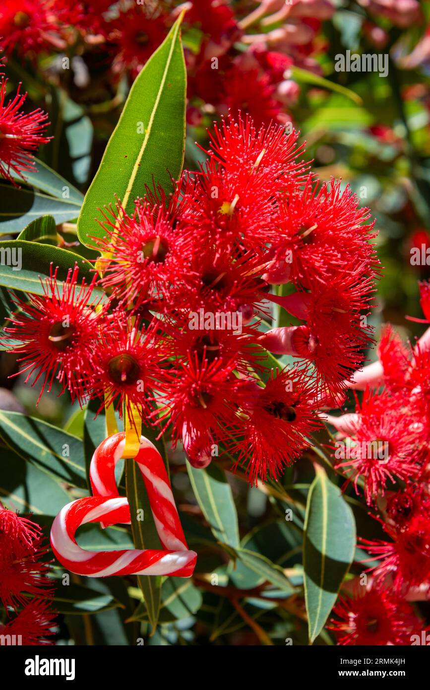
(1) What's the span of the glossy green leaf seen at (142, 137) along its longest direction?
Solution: 11.1cm
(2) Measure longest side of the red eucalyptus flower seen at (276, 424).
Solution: 5.5cm
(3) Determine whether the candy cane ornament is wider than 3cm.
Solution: yes
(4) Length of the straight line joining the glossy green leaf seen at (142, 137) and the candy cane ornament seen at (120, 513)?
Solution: 17.3cm
